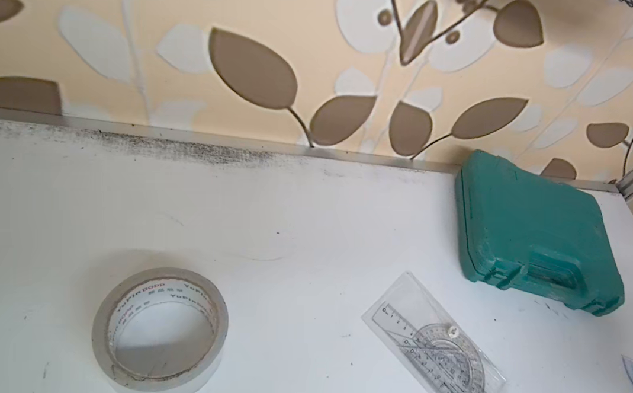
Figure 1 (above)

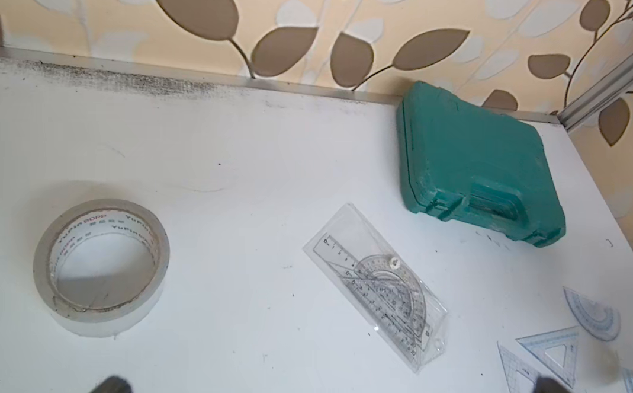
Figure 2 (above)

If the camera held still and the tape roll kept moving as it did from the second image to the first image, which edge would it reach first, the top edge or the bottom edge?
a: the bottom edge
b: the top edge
a

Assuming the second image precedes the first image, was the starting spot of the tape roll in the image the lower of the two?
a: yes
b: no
b

